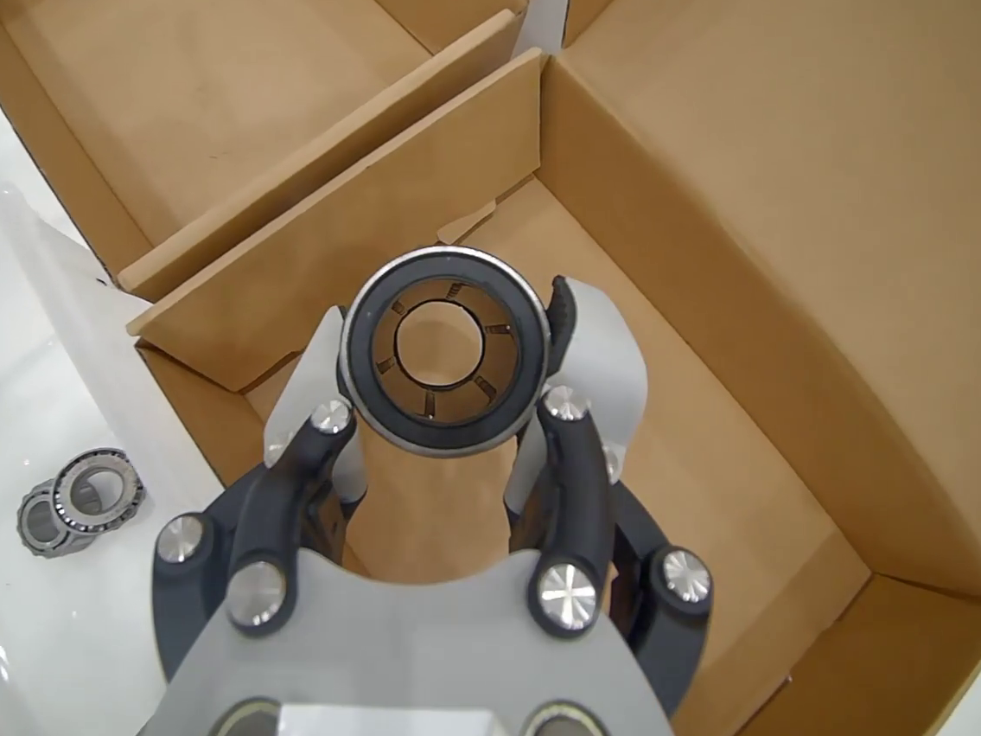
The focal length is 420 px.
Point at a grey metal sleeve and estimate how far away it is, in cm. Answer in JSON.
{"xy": [363, 351], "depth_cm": 10.6}
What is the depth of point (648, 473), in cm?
20.3
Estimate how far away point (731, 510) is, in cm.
19.9
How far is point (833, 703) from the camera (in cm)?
15.4
